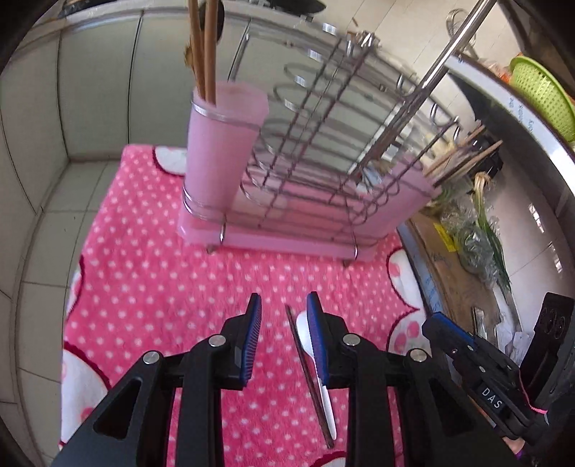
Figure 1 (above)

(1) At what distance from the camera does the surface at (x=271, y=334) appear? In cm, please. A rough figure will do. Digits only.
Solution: 22
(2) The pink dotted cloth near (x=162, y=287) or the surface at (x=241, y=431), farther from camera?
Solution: pink dotted cloth near (x=162, y=287)
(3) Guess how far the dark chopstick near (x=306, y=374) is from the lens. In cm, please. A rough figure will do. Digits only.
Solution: 21
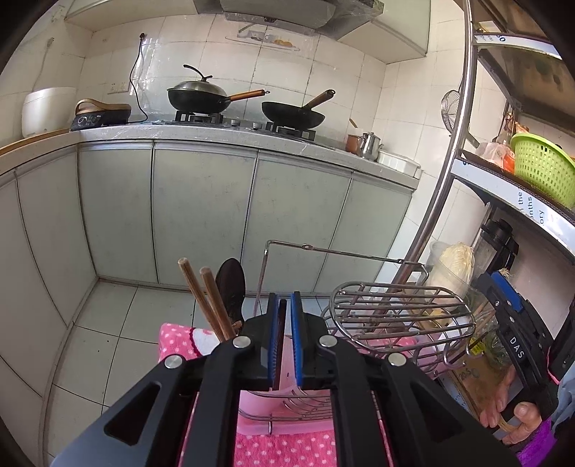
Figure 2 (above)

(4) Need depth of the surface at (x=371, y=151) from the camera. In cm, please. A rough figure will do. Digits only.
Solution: 107
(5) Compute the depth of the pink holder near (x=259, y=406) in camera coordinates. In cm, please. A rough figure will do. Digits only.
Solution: 18
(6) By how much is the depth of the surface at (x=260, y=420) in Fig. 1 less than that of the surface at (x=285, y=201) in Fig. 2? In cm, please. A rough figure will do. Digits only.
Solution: 70
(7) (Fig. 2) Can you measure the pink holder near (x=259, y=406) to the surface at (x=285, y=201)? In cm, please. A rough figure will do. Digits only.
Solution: 76
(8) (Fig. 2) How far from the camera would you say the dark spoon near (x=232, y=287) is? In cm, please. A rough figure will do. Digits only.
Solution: 15
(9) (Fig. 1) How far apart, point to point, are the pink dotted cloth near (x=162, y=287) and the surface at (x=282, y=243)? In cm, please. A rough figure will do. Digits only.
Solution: 14
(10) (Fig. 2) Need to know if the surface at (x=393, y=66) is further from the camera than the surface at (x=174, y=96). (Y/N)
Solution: Y.
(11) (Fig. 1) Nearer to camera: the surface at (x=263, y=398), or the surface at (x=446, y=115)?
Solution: surface at (x=263, y=398)
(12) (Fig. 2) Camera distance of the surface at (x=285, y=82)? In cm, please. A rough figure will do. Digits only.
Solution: 107
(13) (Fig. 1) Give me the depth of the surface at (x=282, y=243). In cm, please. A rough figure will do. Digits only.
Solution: 25
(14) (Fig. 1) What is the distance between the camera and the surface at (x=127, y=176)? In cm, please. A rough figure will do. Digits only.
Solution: 24
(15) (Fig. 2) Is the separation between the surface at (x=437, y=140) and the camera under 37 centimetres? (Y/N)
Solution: N.
